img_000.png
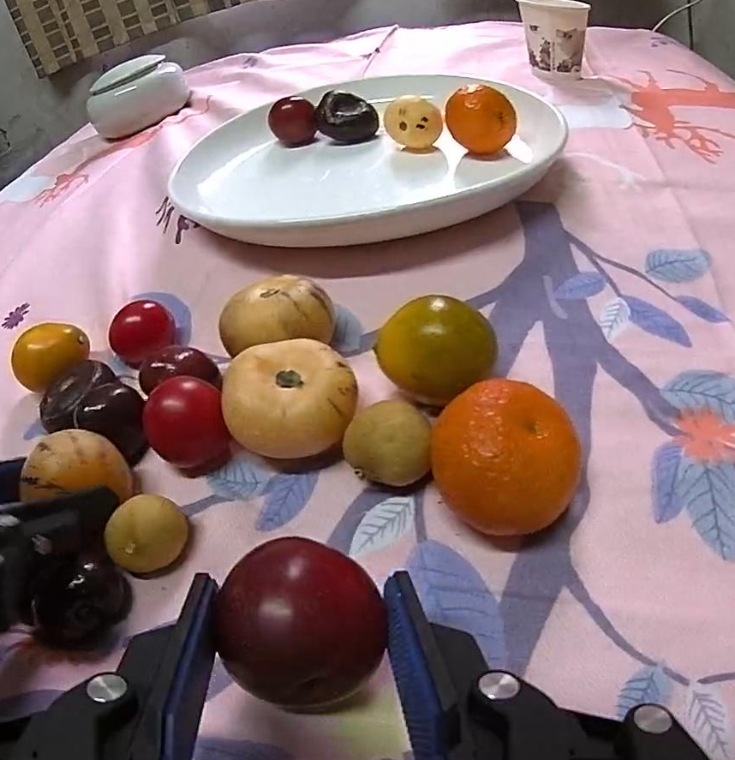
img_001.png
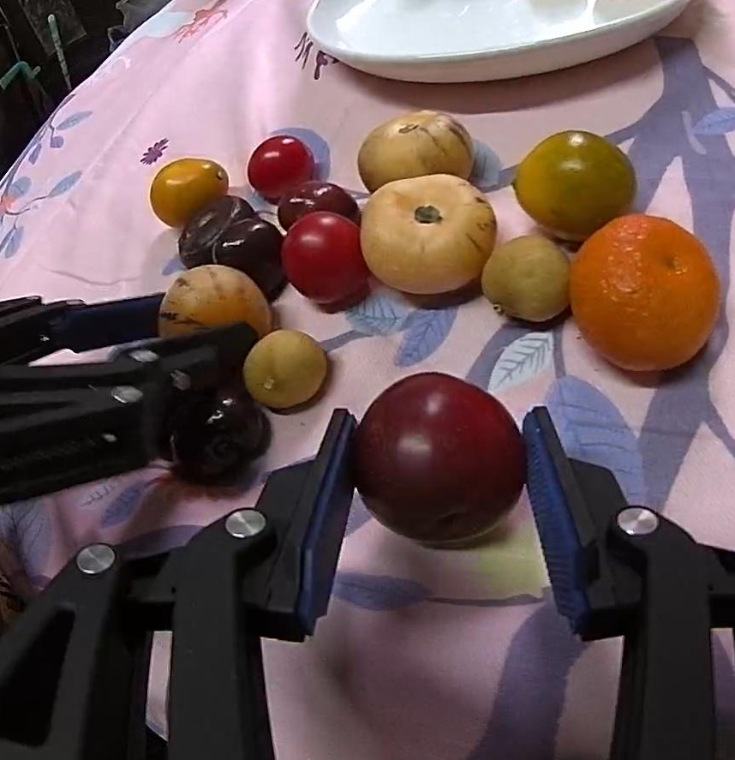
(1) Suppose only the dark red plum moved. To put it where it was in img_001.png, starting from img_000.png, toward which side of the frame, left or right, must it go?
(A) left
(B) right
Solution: B
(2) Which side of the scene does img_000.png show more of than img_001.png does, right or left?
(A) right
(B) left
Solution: A
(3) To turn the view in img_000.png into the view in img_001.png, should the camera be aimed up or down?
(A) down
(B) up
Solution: A
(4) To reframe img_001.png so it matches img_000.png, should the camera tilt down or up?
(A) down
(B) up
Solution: B
